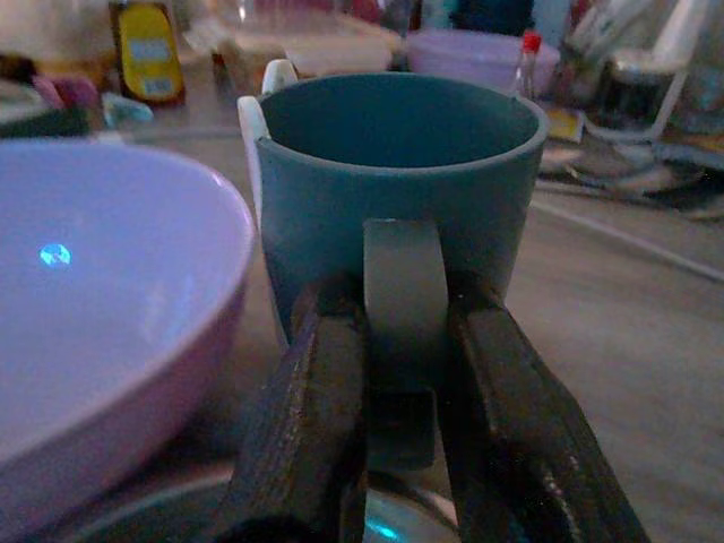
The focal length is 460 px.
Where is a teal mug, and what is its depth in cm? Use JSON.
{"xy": [365, 172], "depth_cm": 8.5}
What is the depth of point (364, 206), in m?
0.089
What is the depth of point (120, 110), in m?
0.389
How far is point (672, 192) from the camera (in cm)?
31.6
